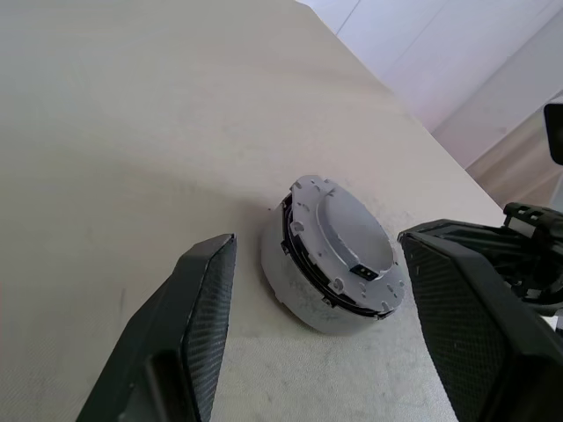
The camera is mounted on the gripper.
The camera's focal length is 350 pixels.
How far into the scene is pixel <390, 287>, counting from the camera?

19.7 centimetres.

Depth reading at pixel <237, 226>?

21.4 centimetres.

What's the depth to pixel <143, 182>?

19.2 centimetres.

distance from pixel <14, 384> to pixel <237, 226>?

12.8 centimetres.

Okay, pixel <116, 141> versus pixel <369, 179>: which one's closer to the camera?

Pixel <116, 141>.

In this picture, how far from the camera is pixel <14, 384>?

11.1 centimetres.

Q: distance between pixel <391, 308> and pixel <390, 287>?

1.3 centimetres.

